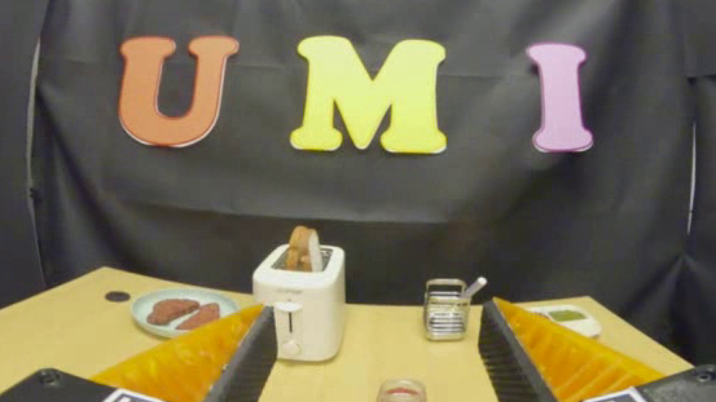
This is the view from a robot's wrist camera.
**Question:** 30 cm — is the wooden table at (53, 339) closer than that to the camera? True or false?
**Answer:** False.

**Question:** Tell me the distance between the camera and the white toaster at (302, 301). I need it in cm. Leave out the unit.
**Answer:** 56.8

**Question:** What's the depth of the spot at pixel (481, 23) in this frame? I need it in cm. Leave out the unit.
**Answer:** 89.8

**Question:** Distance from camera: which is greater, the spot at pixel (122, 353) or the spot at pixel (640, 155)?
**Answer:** spot at pixel (640, 155)

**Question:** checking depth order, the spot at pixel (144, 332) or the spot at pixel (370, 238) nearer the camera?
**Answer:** spot at pixel (144, 332)

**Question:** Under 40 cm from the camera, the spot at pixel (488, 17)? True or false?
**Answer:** False.

